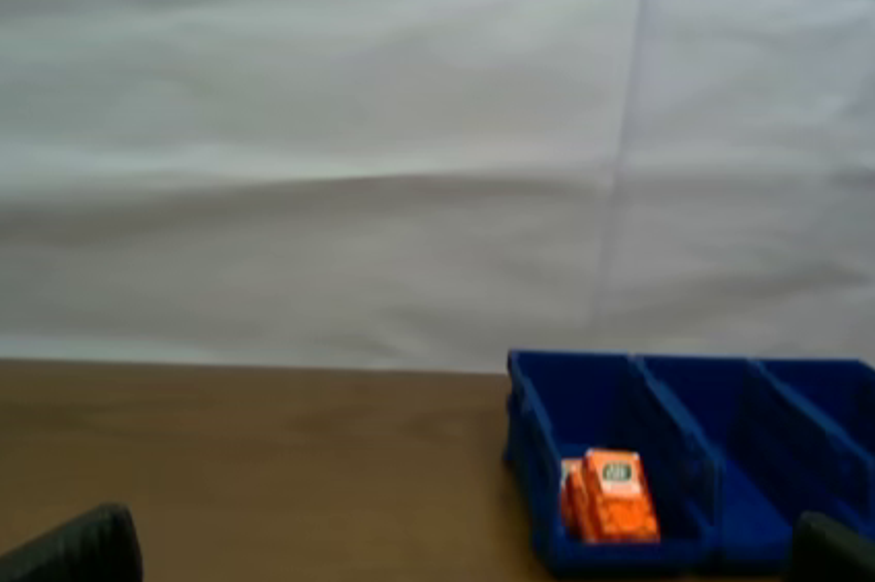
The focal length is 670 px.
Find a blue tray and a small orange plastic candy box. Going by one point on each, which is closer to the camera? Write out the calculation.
Blue tray: pixel (772, 438), depth ≈ 48.4 cm
Small orange plastic candy box: pixel (620, 508), depth ≈ 40.4 cm
Comparison: 40.4 < 48.4
Answer: small orange plastic candy box
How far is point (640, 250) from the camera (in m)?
0.617
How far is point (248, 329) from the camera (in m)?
0.608
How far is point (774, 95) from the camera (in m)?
0.584
